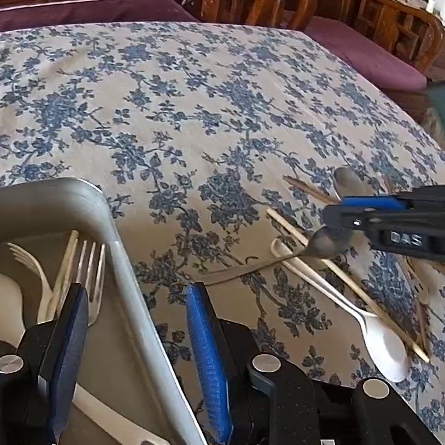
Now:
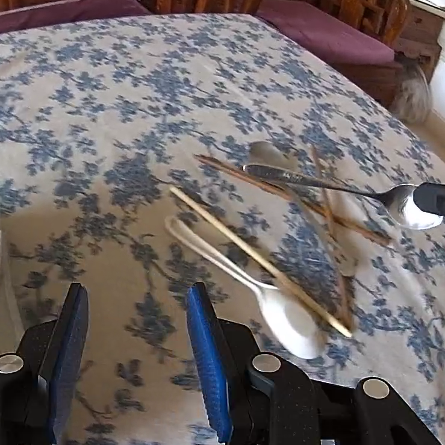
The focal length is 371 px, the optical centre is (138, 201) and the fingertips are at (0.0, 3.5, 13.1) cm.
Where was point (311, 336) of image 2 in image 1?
[402, 361]
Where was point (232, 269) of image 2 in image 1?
[336, 296]
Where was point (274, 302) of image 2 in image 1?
[375, 330]
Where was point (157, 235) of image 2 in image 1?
[261, 258]
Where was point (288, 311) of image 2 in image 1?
[386, 338]
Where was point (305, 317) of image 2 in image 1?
[399, 343]
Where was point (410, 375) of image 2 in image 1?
out of view
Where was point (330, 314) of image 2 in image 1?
[413, 340]
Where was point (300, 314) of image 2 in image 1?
[396, 341]
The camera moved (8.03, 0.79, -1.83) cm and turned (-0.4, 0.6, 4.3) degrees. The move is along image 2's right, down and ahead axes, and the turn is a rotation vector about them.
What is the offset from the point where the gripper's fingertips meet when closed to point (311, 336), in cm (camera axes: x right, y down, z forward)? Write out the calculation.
In image 1: (402, 361)
Lens distortion: too large to triangulate
Estimated depth ≈ 22.0 cm
Right of the camera ≈ 11.7 cm
Down from the camera ≈ 9.1 cm
Offset = (right, down, depth) - fingertips = (11.7, 9.1, 22.0) - (0.0, 3.5, 13.1) = (11.7, 5.6, 8.9) cm
Would the fingertips close on that exact spot? no
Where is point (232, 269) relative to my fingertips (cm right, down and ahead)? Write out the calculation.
In image 1: (336, 296)
Lens distortion: too large to triangulate
Estimated depth ≈ 27.0 cm
Right of the camera ≈ 7.1 cm
Down from the camera ≈ 5.1 cm
Offset = (right, down, depth) - fingertips = (7.1, 5.1, 27.0) - (0.0, 3.5, 13.1) = (7.1, 1.6, 13.9) cm
Would the fingertips close on that exact spot? no
